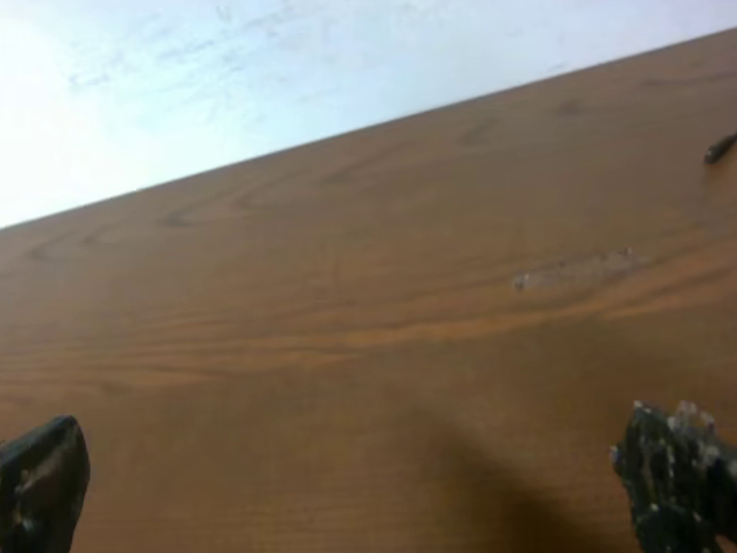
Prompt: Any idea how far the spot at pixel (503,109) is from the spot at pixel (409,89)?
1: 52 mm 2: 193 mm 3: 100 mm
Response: 3

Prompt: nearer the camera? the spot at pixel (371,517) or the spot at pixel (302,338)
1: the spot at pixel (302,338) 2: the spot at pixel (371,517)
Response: 2

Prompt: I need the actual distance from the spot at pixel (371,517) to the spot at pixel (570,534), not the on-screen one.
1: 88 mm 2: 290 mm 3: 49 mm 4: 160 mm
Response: 1

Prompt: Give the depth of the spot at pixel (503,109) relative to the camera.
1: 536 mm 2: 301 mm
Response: 1

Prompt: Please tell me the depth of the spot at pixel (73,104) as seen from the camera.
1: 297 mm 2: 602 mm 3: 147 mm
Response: 2

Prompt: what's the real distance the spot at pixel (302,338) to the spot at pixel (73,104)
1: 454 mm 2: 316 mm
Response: 1

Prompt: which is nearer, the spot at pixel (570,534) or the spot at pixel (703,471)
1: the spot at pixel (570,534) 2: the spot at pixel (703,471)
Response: 2

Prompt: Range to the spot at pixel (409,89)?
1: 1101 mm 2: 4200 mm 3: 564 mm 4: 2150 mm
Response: 3

